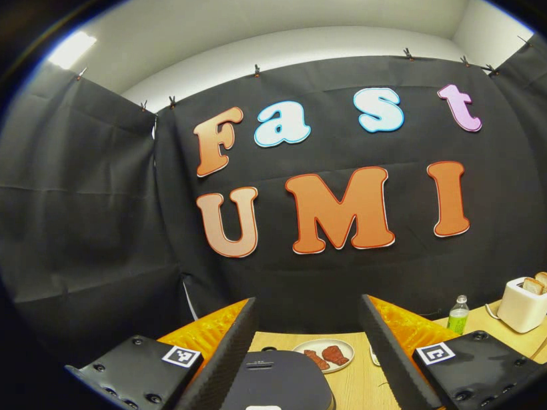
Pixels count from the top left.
the green bottle at 458,315 distance from lens: 13.1 inches
distance from the point at 145,105 to the green bottle at 458,315: 75.5 inches
nearer to lens (the point at 340,272 / the point at 158,84): The point at 340,272
the point at 145,105 camera depth: 43.2 inches
the point at 315,103 depth estimate: 30.7 inches
the point at 395,160 depth (from camera): 24.3 inches
